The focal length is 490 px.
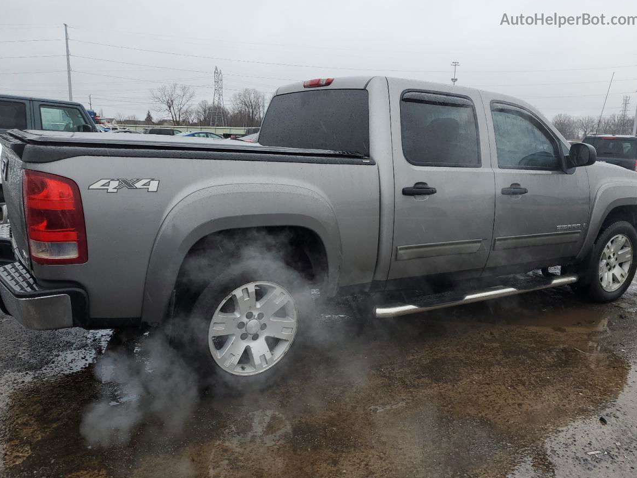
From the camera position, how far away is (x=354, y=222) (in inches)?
121

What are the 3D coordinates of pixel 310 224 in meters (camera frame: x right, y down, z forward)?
(-0.05, -0.08, 2.89)

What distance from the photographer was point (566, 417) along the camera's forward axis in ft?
9.32

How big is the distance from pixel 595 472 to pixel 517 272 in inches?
82.4

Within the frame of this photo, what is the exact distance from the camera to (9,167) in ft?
9.22

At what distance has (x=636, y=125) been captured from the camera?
4360 cm

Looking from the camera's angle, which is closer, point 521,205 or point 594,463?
point 594,463

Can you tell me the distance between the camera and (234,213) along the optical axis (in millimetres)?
2665

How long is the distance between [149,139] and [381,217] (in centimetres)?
151

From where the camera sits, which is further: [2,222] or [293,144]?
[2,222]

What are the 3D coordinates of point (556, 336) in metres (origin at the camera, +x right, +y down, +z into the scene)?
(1.97, 0.81, 4.05)

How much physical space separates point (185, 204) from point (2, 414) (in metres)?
1.58

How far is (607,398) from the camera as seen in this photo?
3086 mm

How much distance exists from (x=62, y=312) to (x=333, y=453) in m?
1.50

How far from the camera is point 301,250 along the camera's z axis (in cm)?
317

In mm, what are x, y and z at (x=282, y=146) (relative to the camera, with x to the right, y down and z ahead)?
(-297, -765, 4090)

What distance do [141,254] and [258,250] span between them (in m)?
0.70

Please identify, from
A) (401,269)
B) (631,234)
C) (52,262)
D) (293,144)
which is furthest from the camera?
(631,234)

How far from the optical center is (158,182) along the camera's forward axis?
2.45m

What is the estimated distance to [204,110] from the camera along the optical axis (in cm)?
7315

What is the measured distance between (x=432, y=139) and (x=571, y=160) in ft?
4.93

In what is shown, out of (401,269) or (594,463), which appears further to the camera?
(401,269)

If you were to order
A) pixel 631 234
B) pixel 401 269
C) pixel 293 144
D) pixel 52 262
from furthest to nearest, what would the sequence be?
pixel 631 234 > pixel 293 144 > pixel 401 269 > pixel 52 262
